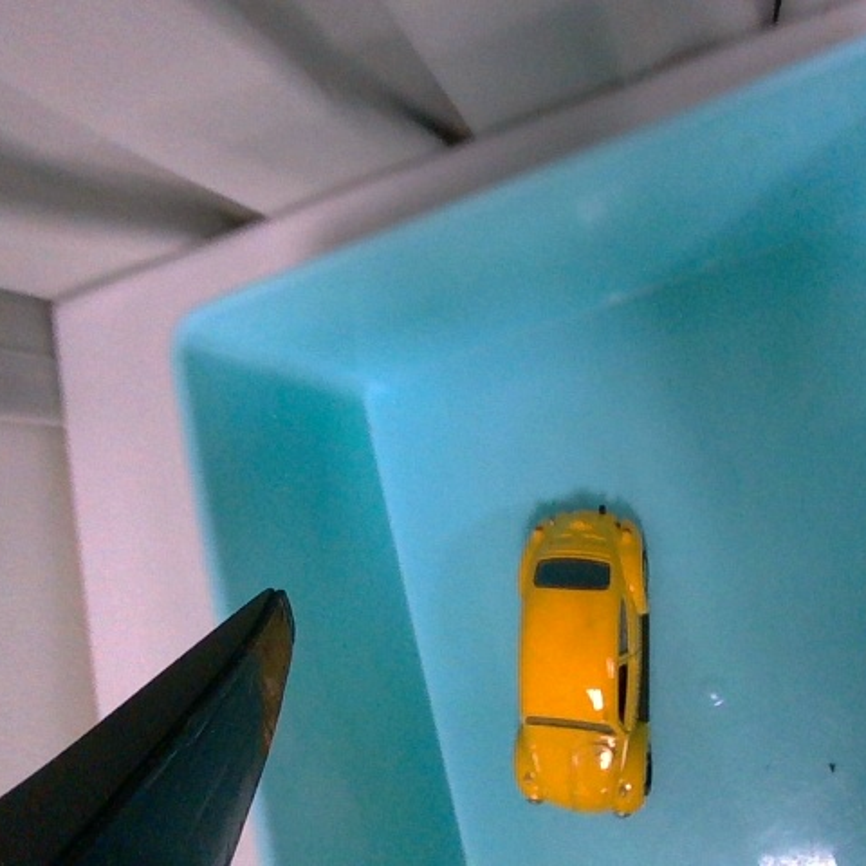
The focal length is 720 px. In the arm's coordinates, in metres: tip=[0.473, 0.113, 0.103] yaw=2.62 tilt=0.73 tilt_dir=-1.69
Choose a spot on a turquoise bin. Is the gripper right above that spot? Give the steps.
Turquoise bin: pixel (773, 325)
Going straight down, the gripper lands at: (679, 568)
Error right in the image ~ 0.036 m
Error up in the image ~ 0.090 m
Image right, in the arm's axes = (cos(yaw), sin(yaw)) = (cos(2.62), sin(2.62)) = (-0.867, 0.498)
Image up, in the arm's axes = (-sin(yaw), cos(yaw)) = (-0.498, -0.867)
Move = error right * image right + error up * image up = 0.036 * (-0.867, 0.498) + 0.090 * (-0.498, -0.867) = (-0.076, -0.060) m
Goal = tip + move = (0.473, 0.113) + (-0.076, -0.060) = (0.397, 0.053) m
Distance to move = sqrt((-0.076)**2 + (-0.060)**2) = 0.097 m
Lined up (within 0.02 m)? 0.097 >= 0.02, so no
